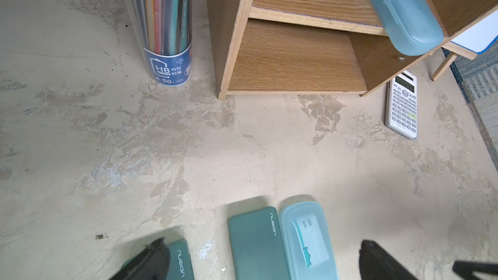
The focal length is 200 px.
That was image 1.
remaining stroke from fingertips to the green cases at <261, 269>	0.093 metres
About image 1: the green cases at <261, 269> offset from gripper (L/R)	Left 0.007 metres
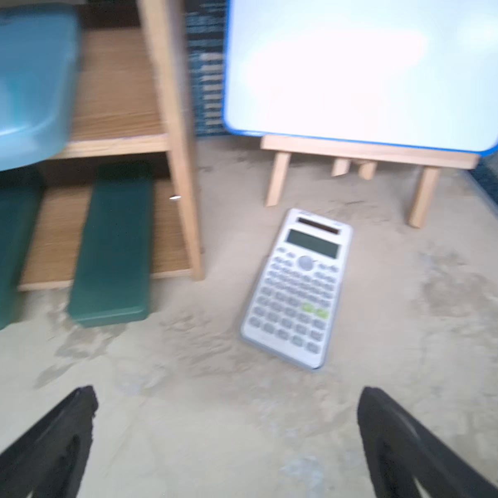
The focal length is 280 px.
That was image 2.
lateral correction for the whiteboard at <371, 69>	Right
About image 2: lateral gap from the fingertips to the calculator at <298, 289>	Right 0.074 metres
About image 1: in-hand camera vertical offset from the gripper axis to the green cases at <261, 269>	Down 0.167 metres
